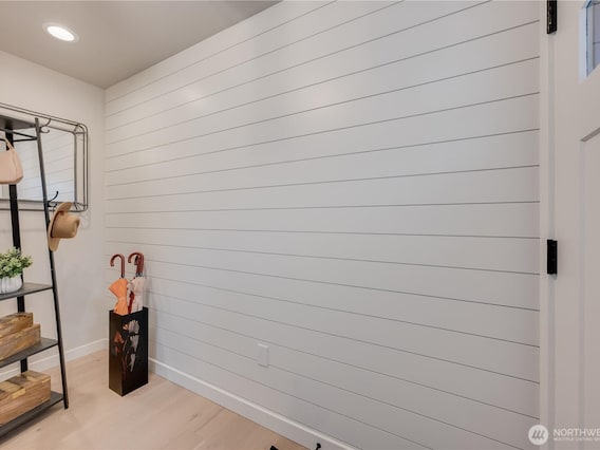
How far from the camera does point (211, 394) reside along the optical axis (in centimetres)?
208

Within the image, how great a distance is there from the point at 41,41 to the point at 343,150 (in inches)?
90.4

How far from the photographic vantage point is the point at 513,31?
3.84ft

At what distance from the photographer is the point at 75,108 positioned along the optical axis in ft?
8.54

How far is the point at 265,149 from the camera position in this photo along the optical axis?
1803mm

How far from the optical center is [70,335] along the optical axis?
2577 millimetres

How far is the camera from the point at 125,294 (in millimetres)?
2187

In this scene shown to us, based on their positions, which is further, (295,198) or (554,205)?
(295,198)

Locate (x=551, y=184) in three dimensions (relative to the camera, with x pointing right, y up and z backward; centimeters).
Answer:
(84, 14, -105)

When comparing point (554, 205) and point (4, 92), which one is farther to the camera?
point (4, 92)

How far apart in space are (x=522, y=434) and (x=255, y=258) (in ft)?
4.69

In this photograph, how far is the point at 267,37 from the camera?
1.78 metres

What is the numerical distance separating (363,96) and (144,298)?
7.44 feet

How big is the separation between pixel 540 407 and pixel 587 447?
28cm

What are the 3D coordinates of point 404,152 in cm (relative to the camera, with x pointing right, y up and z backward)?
(46, 32, -138)

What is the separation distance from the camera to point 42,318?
2.40 meters

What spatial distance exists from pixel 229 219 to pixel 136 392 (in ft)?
4.77

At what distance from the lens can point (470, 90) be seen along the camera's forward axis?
4.09ft

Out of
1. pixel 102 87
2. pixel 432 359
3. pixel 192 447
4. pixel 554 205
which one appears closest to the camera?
pixel 554 205

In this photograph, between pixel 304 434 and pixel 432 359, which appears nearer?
pixel 432 359

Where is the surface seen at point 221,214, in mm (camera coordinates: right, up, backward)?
(-532, 67, -2012)

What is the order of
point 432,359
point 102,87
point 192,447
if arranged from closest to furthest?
point 432,359 < point 192,447 < point 102,87

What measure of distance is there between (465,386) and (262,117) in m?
1.67
